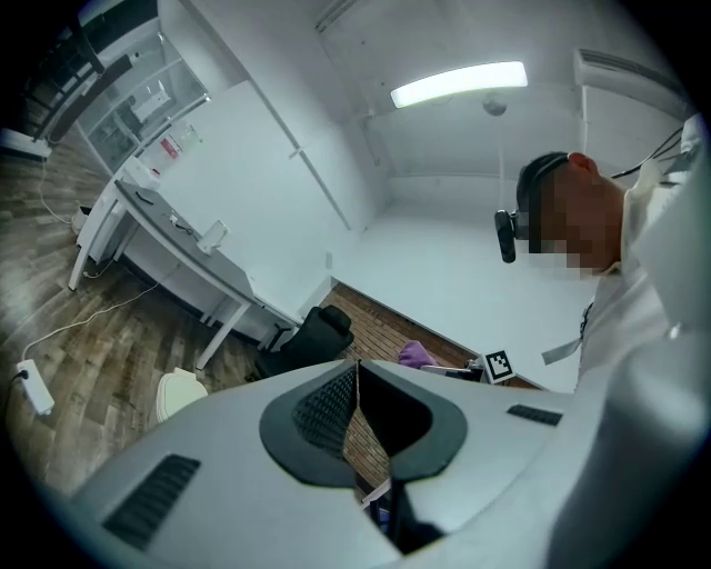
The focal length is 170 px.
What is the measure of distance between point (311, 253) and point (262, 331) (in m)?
1.21

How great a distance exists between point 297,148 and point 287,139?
0.15m

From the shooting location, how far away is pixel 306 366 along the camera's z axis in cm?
140.5

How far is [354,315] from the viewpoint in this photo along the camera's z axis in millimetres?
1910

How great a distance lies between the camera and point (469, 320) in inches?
46.93

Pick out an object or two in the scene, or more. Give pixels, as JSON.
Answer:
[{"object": "white desk", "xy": [178, 239]}]

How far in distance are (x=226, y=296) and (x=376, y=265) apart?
175.4cm

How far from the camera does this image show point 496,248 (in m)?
1.39

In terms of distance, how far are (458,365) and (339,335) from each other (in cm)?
108.0

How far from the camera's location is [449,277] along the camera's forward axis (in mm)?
1493

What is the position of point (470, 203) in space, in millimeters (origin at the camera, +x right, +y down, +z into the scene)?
(1454, -934, 1790)

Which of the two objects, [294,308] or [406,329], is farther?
[294,308]

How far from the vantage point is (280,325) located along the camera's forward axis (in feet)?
3.86

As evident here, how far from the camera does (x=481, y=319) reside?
114.4cm

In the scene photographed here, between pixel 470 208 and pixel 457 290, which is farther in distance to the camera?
pixel 470 208

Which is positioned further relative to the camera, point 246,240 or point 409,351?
point 246,240

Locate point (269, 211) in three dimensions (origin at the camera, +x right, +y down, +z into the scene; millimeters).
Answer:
(-910, -707, 1624)

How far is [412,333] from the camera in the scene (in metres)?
1.48
